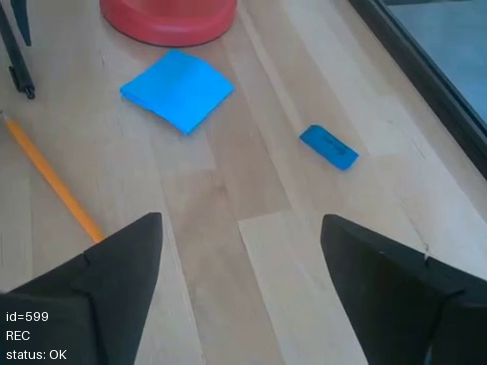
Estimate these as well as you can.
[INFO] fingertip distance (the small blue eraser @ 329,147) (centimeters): 21.0
